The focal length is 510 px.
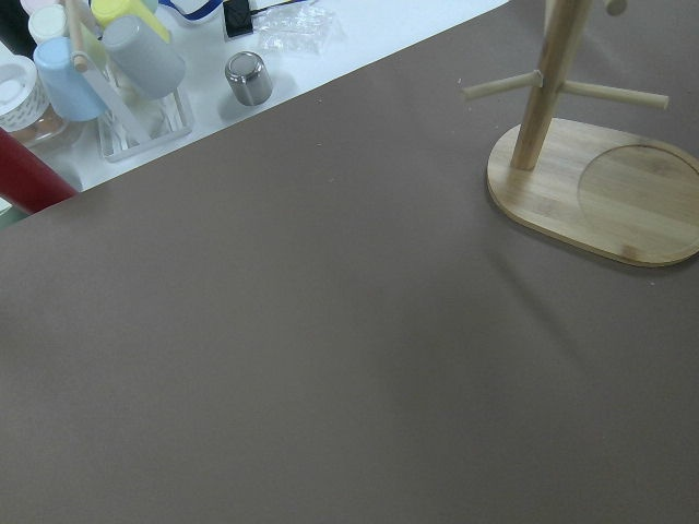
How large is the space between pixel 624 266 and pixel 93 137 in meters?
0.723

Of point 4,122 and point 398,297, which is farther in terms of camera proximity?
point 4,122

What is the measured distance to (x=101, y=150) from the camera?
0.737 metres

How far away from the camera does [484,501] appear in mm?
413

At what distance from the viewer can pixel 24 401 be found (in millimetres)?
501

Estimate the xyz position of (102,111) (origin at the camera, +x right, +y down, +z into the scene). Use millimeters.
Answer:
(-326, -202, 667)

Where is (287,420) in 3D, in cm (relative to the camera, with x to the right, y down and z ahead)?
(-5.6, 14.1, 45.9)

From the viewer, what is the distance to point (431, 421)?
442mm

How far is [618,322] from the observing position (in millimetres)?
454

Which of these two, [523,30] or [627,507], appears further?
[523,30]

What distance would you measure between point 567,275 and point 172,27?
2.386 ft

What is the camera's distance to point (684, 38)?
1.845 ft

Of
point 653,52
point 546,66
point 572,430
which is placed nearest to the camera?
point 546,66

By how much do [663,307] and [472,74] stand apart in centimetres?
31.9

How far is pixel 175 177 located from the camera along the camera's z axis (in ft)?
1.915

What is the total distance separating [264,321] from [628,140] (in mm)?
409

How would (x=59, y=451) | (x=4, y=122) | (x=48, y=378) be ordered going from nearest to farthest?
(x=59, y=451) → (x=48, y=378) → (x=4, y=122)

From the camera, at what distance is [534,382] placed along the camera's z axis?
17.45 inches

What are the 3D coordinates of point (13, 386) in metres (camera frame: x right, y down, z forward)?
(-0.338, 0.123, 0.509)

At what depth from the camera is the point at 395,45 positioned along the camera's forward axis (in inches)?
29.55

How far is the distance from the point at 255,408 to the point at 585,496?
0.288m

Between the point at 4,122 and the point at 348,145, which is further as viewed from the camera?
the point at 4,122

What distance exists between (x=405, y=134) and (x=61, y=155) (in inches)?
20.57
